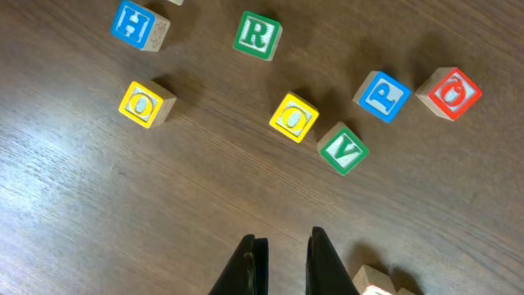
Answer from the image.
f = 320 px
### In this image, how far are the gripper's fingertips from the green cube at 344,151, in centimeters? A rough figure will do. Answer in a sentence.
The distance from the fingertips to the green cube at 344,151 is 18 cm.

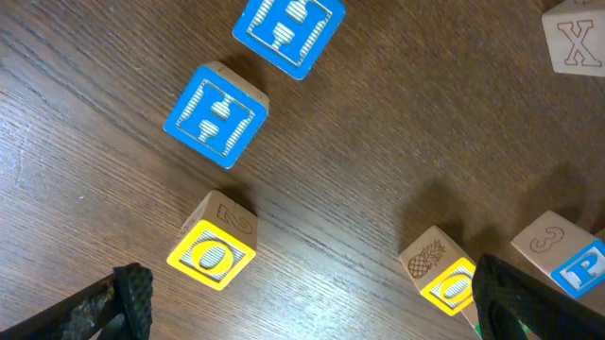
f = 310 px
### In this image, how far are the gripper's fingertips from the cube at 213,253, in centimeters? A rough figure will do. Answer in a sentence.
The distance from the fingertips to the cube at 213,253 is 6 cm.

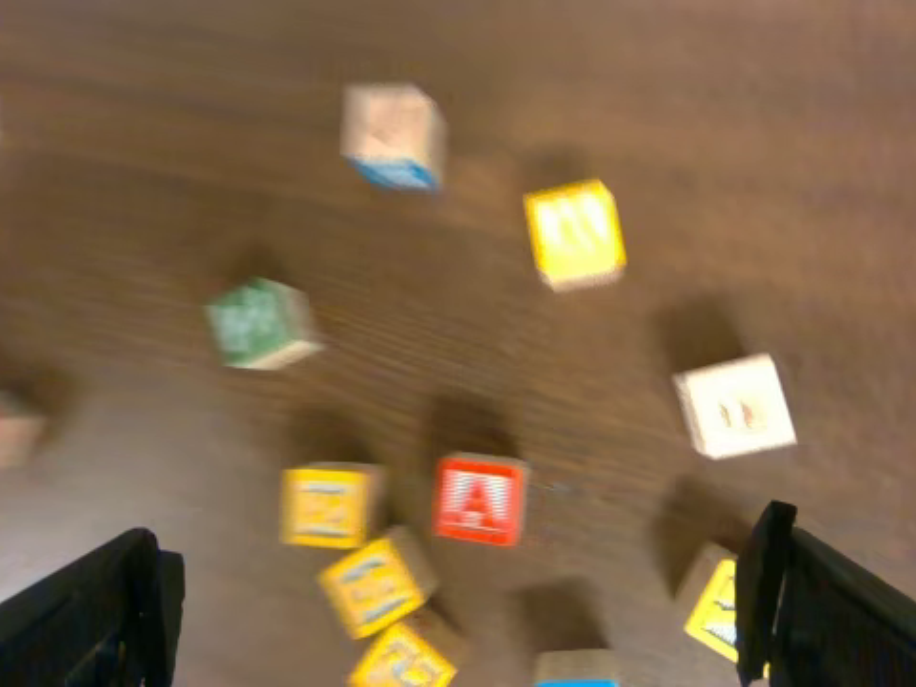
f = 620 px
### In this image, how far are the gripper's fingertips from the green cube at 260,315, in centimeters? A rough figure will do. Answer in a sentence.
The distance from the fingertips to the green cube at 260,315 is 20 cm.

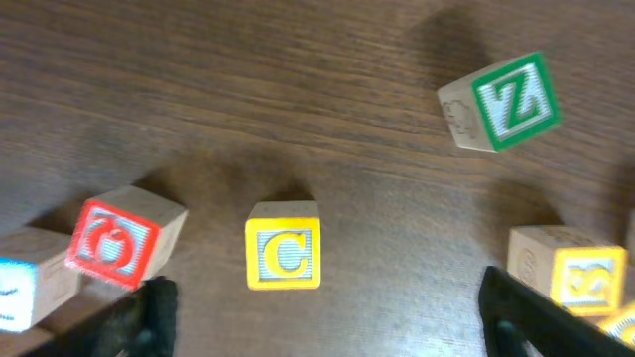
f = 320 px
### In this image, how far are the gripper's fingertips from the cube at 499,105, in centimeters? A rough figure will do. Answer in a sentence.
The distance from the fingertips to the cube at 499,105 is 10 cm.

